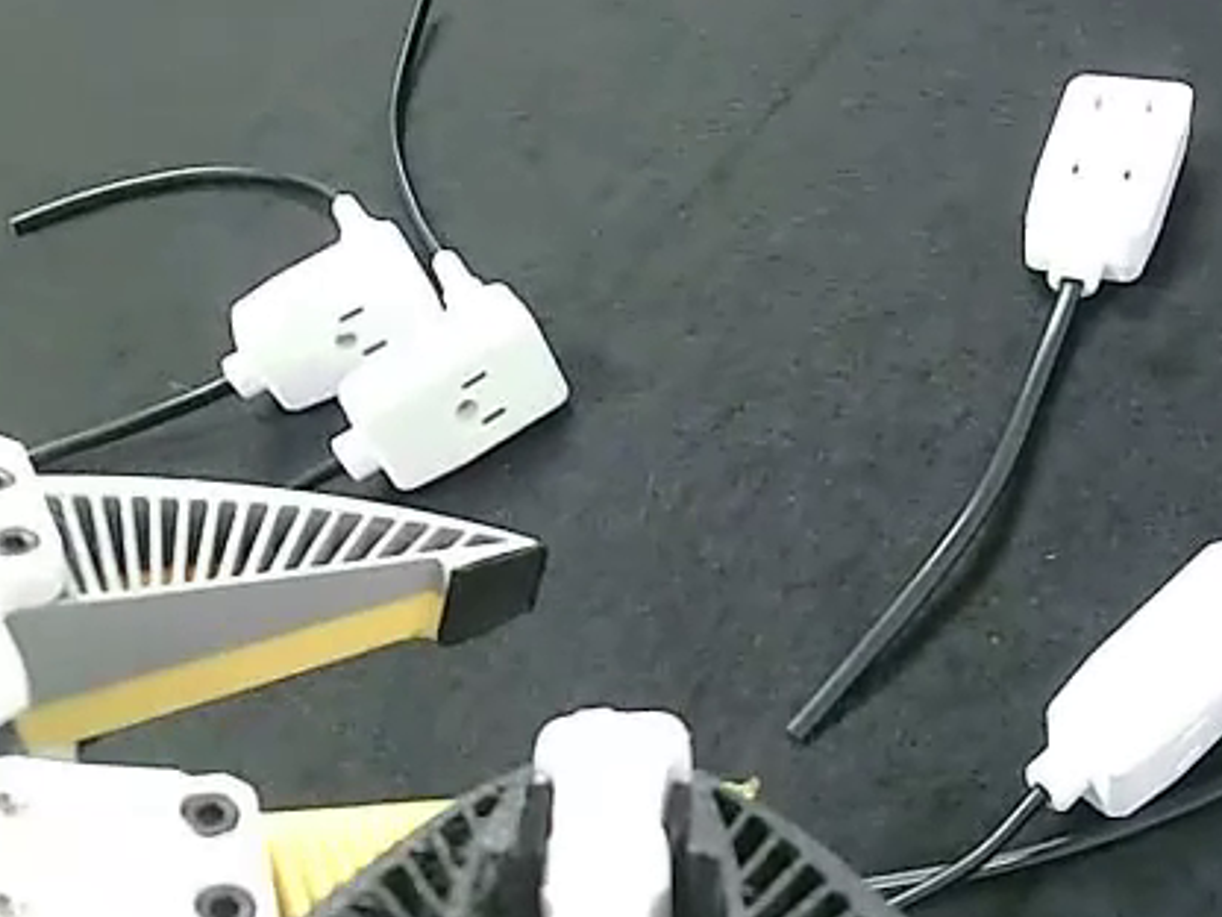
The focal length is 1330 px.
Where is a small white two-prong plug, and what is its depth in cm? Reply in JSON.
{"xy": [600, 909], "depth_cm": 11.4}
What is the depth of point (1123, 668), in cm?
23.5
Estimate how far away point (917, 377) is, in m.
0.30
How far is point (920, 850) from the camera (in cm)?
24.9
